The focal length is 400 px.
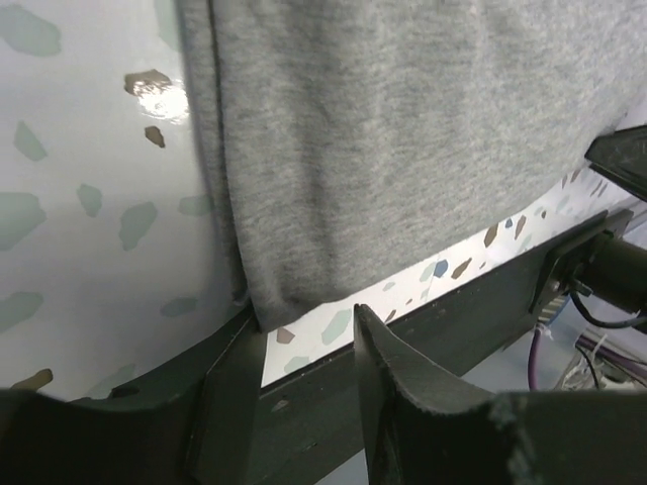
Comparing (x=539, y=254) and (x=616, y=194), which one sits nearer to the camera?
(x=539, y=254)

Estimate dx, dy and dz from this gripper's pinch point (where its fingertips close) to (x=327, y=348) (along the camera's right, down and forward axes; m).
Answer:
(0.007, 0.026, 0.047)

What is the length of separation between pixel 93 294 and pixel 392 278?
137 millimetres

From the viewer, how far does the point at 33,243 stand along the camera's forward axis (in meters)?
0.091

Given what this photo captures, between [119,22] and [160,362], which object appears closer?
[119,22]

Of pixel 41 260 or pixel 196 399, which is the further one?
pixel 41 260

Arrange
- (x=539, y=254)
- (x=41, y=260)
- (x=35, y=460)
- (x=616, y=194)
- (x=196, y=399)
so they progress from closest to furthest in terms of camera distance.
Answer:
1. (x=35, y=460)
2. (x=196, y=399)
3. (x=41, y=260)
4. (x=539, y=254)
5. (x=616, y=194)

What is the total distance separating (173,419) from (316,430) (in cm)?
18.7

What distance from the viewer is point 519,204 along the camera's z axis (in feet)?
0.624

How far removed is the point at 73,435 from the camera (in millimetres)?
38

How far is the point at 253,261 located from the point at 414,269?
116 millimetres

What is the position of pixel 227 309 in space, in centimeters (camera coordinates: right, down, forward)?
(-3.6, 2.3, 14.1)

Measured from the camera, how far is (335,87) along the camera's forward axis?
102mm

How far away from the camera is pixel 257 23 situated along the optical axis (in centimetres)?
9.2

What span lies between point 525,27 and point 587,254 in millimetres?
325

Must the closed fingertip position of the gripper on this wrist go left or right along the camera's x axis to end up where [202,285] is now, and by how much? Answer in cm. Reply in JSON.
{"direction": "left", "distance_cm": 3.3}

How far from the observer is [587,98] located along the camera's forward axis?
17.2 centimetres

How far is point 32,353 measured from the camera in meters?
0.104

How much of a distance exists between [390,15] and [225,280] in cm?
9.3

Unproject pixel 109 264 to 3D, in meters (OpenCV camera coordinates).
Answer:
(-0.059, 0.005, 0.105)

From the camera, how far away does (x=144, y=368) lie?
0.424ft

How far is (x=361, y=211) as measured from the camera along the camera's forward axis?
0.128 m

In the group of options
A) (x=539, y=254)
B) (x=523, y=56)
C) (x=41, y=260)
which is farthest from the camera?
(x=539, y=254)

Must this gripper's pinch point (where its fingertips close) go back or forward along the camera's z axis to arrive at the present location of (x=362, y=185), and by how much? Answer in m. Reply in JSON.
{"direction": "back", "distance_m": 0.026}

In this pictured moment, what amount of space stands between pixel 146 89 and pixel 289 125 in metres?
0.036

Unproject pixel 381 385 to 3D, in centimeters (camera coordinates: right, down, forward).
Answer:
(1.0, 2.7, 7.7)

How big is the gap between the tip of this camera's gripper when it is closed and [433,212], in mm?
61
